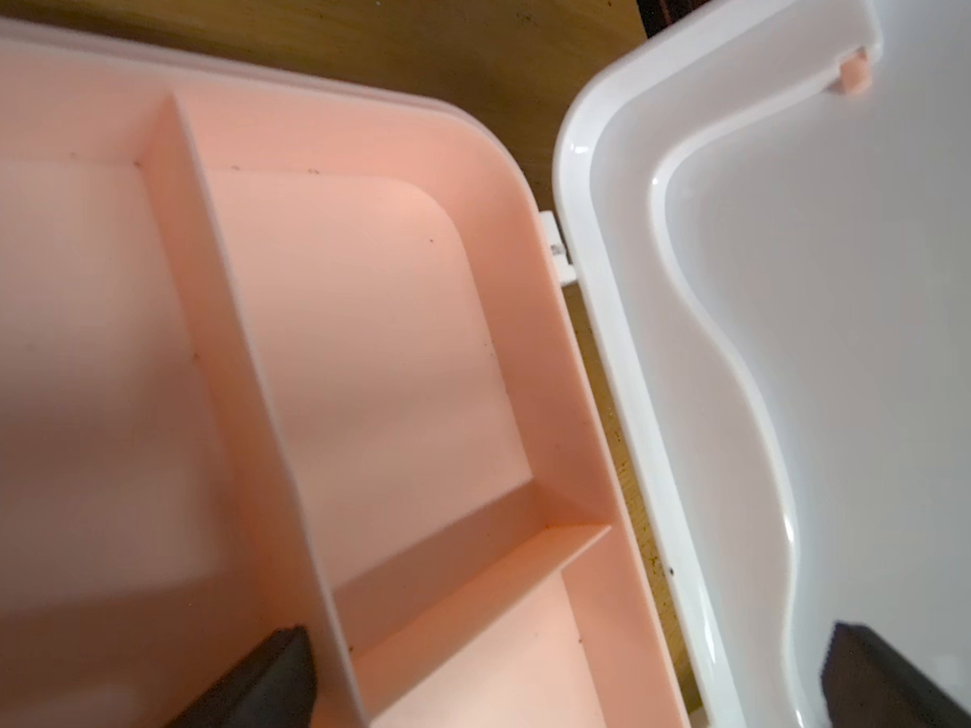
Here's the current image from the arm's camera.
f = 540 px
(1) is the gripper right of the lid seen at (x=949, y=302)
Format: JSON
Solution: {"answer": false}
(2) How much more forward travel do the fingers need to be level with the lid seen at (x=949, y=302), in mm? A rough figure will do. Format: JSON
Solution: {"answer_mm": 67}
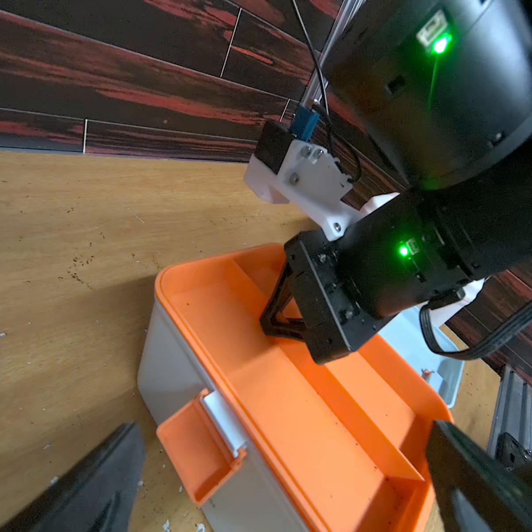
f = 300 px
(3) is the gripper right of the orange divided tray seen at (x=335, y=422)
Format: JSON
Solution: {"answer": false}
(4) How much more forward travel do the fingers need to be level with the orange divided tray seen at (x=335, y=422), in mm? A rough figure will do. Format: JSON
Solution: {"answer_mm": 85}
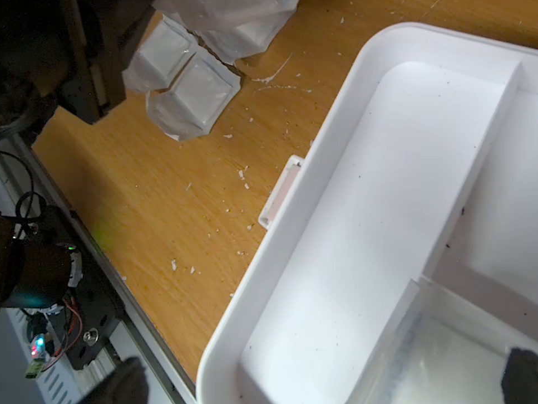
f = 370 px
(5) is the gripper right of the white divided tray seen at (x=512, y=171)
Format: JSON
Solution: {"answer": false}
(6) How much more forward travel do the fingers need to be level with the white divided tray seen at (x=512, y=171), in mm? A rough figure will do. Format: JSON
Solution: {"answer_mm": 97}
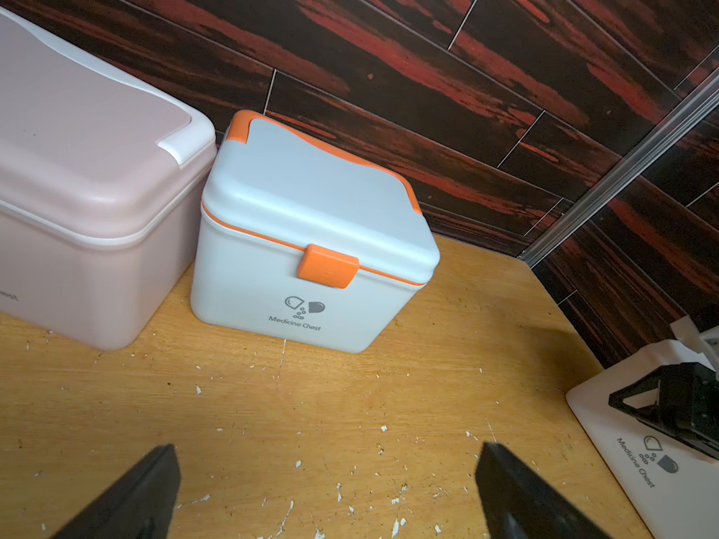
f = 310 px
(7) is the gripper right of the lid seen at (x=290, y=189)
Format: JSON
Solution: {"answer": true}
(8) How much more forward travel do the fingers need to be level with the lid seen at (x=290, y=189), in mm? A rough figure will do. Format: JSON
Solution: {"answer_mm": 192}
